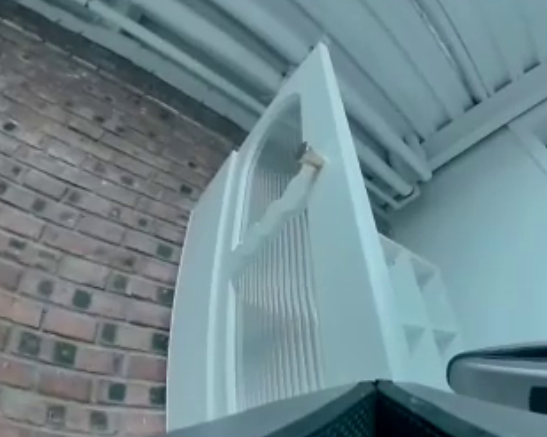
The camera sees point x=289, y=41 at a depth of 94.1 cm.
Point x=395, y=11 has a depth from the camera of 108.6 cm.
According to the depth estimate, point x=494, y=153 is 123.7 cm from the camera.
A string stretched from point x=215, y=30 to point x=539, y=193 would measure 164.6 cm.
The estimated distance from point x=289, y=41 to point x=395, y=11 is 65.2 cm.
